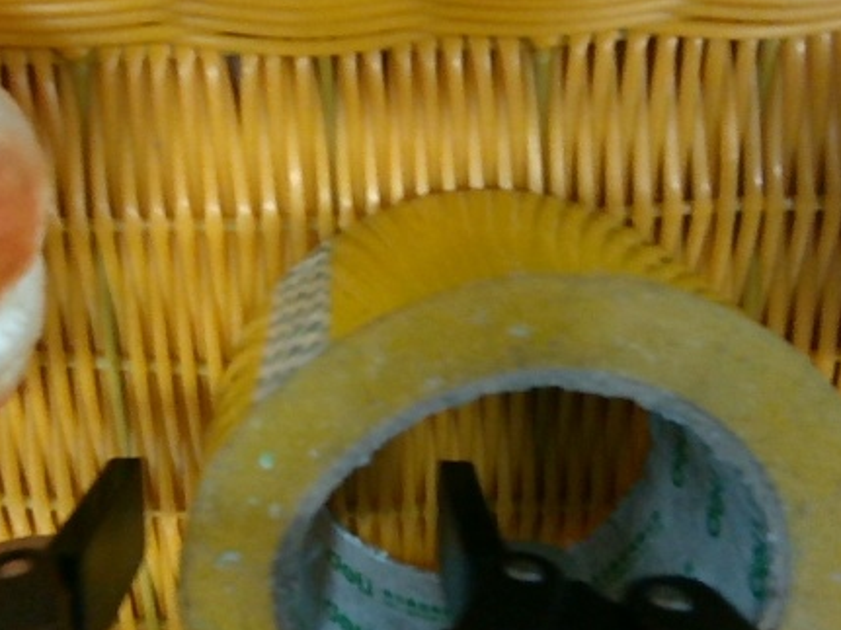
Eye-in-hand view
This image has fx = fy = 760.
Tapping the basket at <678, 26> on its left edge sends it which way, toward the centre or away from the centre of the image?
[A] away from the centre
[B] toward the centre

A

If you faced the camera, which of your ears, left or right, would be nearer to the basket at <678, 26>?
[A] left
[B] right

A

